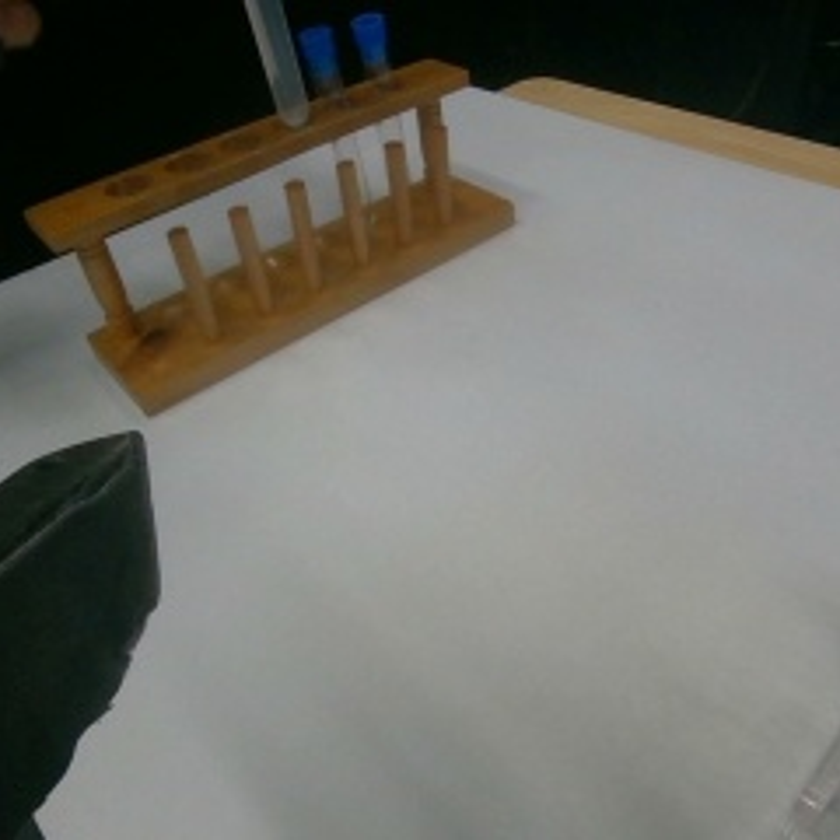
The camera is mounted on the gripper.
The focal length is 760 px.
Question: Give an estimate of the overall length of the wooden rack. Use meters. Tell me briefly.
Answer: The estimate for the length of the wooden rack is 0.208 metres.

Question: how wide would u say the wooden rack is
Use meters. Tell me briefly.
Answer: The real-world width of the wooden rack is close to 0.102 metres.

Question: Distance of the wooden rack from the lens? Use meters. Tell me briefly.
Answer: From where the picture was taken, the wooden rack is about 0.372 metres away.

